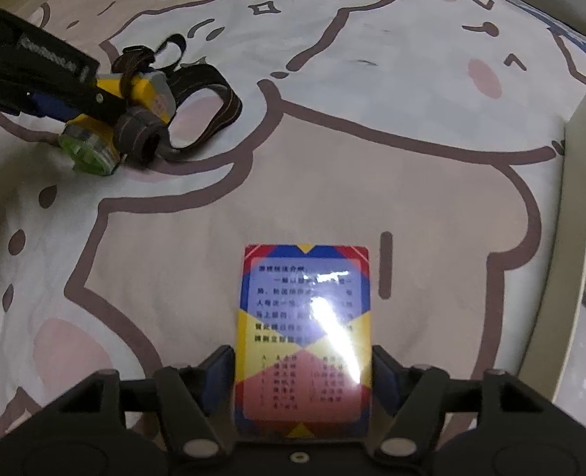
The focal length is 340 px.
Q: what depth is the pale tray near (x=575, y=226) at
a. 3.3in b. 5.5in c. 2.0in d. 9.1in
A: b
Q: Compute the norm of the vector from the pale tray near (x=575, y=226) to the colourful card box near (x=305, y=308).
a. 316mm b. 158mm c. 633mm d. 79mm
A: b
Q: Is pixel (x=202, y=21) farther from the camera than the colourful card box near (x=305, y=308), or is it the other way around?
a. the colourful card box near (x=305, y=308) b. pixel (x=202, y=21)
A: b
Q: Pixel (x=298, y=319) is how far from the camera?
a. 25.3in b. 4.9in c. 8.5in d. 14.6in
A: b
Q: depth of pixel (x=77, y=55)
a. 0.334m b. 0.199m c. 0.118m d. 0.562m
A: c
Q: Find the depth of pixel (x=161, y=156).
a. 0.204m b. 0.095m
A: a
